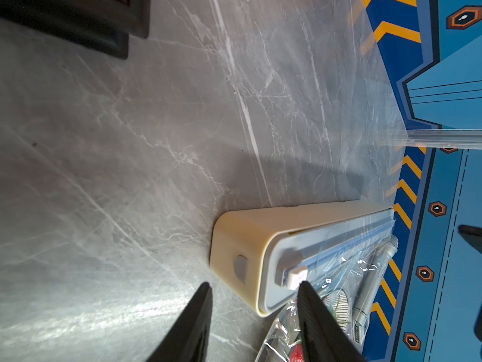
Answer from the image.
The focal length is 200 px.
(1) In the direction the gripper is pointing, how far off is the plastic wrap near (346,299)?
[1] 7.6 cm
[2] 13.9 cm
Solution: [2] 13.9 cm
(2) Where does the plastic wrap sit laterally compared with the fingertips?
[1] 14.0 cm to the left
[2] 14.0 cm to the right
Solution: [2] 14.0 cm to the right
(3) In the tool frame, what's the up-or-down component of the offset to the plastic wrap from the tool axis?
[1] 21.3 cm down
[2] 21.3 cm up
Solution: [1] 21.3 cm down
